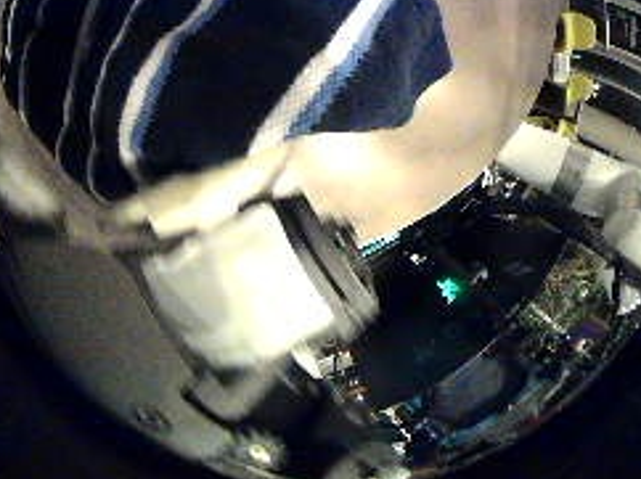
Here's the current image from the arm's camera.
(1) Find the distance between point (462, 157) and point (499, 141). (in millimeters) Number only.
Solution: 69
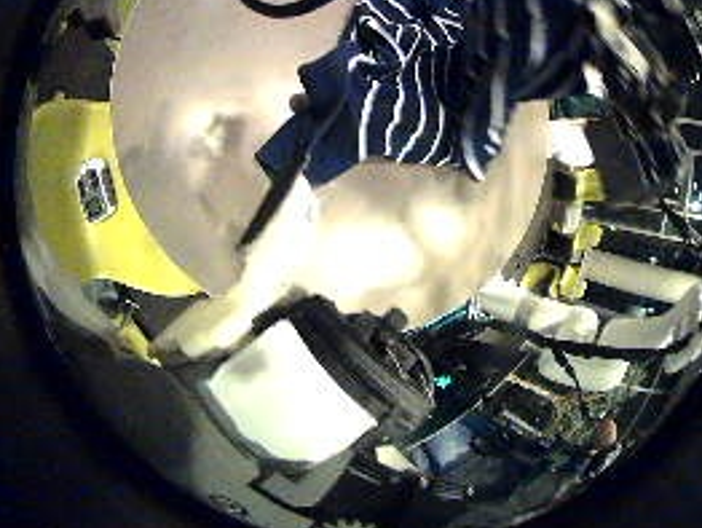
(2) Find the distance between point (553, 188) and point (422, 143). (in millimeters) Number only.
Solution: 3249
